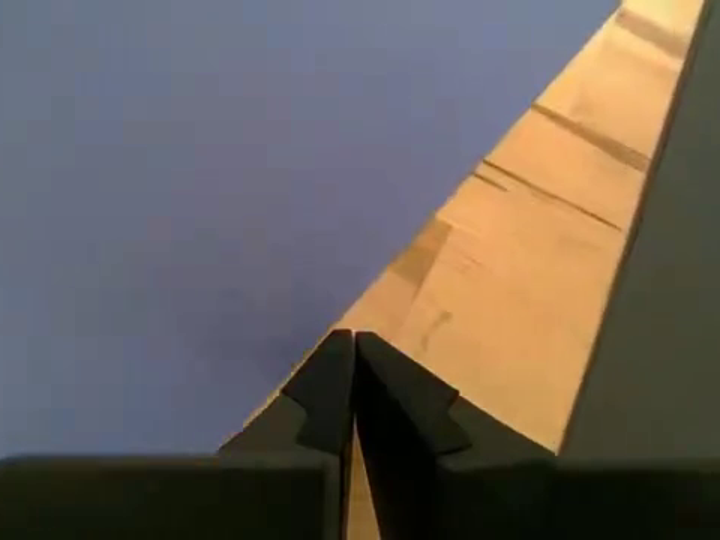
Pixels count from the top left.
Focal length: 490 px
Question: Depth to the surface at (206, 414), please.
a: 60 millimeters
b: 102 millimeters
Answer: b

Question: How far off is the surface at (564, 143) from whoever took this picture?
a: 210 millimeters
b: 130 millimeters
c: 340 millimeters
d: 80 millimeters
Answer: b

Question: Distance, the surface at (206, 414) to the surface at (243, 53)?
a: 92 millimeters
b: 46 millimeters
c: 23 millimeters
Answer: a

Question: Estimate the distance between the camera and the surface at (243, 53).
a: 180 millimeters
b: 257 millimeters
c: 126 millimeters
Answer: c

